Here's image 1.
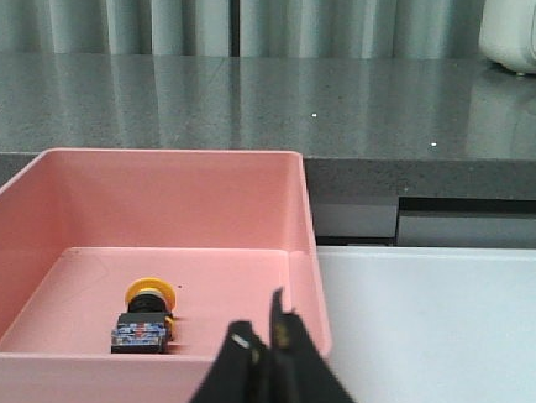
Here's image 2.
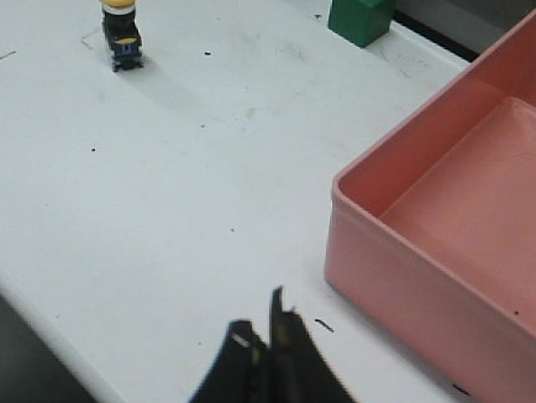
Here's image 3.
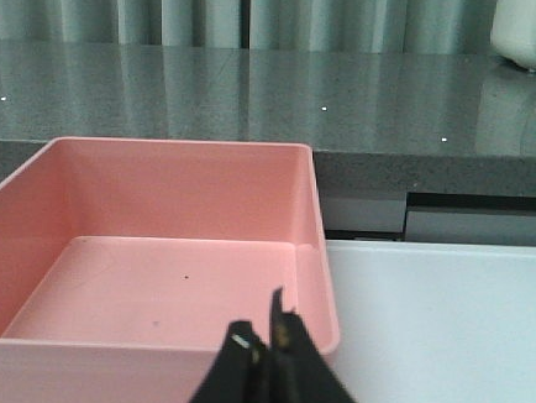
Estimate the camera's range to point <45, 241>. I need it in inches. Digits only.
20.7
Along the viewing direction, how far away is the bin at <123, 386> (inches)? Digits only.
11.4
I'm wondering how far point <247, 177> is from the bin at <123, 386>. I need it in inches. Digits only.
11.7
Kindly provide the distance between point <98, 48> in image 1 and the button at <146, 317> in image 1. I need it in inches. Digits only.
34.7
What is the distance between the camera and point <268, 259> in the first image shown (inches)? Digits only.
22.6
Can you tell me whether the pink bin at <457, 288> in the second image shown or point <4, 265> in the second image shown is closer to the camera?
pink bin at <457, 288> in the second image shown
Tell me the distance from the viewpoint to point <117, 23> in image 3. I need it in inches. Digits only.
46.0
